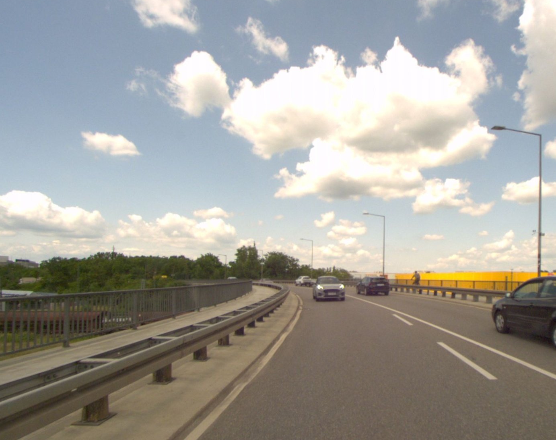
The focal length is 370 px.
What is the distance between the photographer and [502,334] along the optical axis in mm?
8364

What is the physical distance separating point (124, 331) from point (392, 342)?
6.44m

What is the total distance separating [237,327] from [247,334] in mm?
2432

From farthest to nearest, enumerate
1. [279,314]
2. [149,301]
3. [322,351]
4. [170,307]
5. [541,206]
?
1. [541,206]
2. [279,314]
3. [170,307]
4. [149,301]
5. [322,351]

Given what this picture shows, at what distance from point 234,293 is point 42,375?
14.8 meters

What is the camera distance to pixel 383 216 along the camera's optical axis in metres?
42.4

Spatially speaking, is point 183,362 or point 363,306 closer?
point 183,362

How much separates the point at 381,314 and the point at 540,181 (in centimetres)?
1078

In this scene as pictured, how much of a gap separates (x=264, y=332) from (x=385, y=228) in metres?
34.6

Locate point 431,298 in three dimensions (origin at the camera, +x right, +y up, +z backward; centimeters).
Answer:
(923, -461, -2034)

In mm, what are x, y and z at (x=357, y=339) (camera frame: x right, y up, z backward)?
(2053, -3049, -8997)

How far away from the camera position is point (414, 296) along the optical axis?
23.4 m

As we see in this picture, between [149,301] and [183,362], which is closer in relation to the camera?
[183,362]

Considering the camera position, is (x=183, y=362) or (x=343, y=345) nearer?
(x=183, y=362)

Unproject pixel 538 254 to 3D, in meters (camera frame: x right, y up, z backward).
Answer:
(12.90, -1.54, -15.95)

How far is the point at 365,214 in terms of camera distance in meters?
42.4

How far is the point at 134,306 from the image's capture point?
9.88 m

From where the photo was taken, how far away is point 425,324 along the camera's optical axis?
427 inches

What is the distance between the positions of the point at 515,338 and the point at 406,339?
271 cm

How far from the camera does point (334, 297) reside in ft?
69.8

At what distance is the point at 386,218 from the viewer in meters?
42.3

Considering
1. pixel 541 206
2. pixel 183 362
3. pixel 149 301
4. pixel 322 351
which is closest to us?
pixel 183 362

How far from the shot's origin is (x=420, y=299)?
20543 mm
